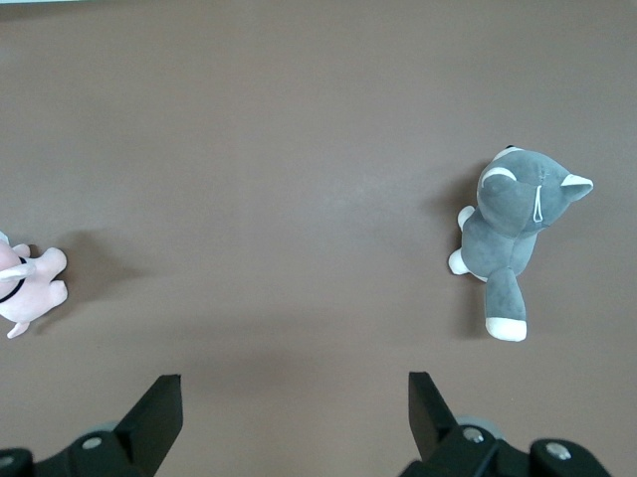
required lateral move for the toy located at (525, 189) = right
tool tip to the toy located at (525, 189) along axis = 32.9 cm
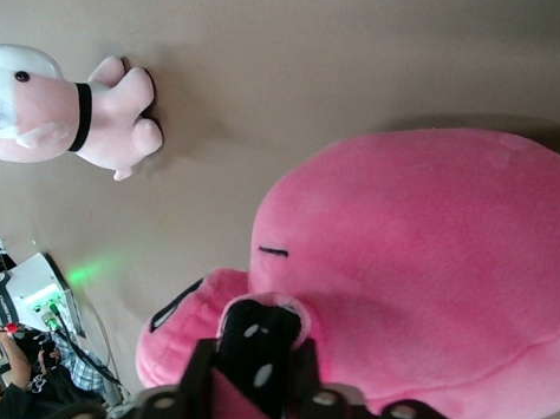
required lateral move for the pink toy located at (17, 109) = left
tool tip to the pink toy located at (17, 109) along axis = 25.3 cm
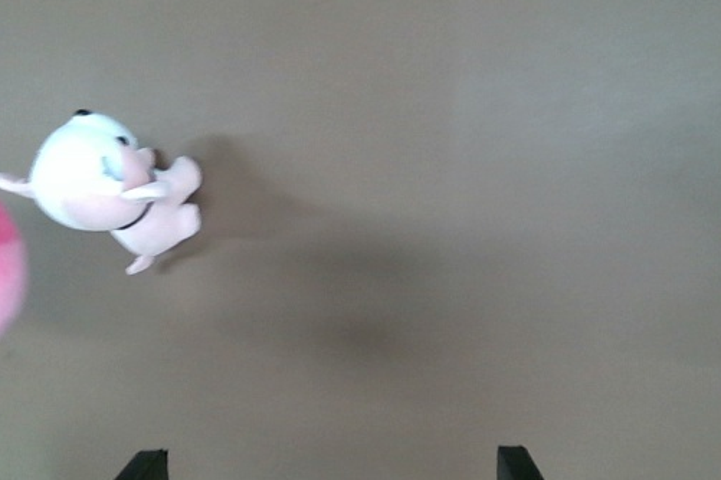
required lateral move for the toy located at (94, 180) = left
tool tip to the toy located at (94, 180) along axis = 34.9 cm
